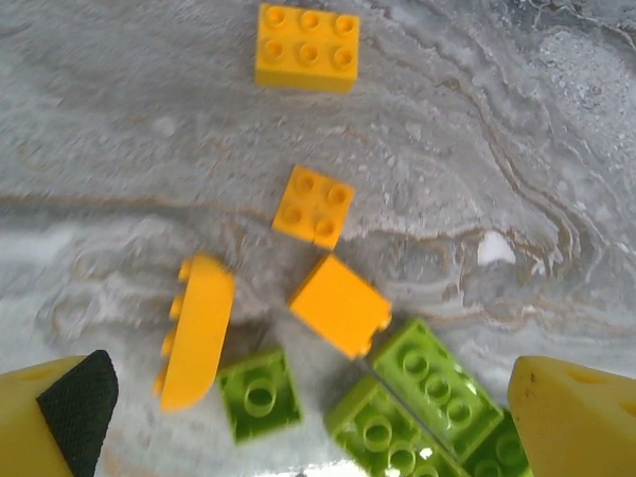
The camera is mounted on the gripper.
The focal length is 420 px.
The in-plane displacement between the gripper axis and the green square brick @ <259, 394> amounts to 0.8 inches left and 2.9 inches down.
The green square brick @ <259, 394> has a depth from the camera of 7.1 inches.
Only counting the approach direction, the orange block is forward of the fingertip plane by 3.5 inches.
The fingertips would draw even with the smaller orange square brick @ <314, 207> after a forward move of 4.5 inches.
